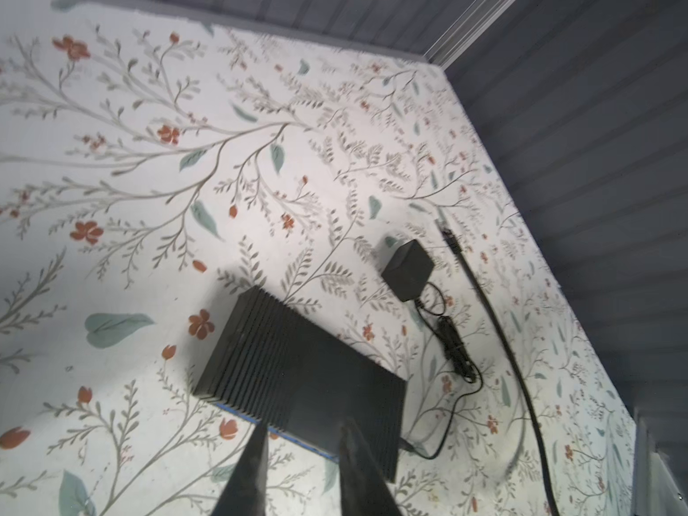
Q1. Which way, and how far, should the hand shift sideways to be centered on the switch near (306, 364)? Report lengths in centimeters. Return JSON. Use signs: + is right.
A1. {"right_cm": 0.3}

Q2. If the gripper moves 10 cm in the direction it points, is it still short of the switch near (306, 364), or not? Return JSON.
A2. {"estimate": false}

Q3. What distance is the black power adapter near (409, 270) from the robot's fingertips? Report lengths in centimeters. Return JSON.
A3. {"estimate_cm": 21.6}

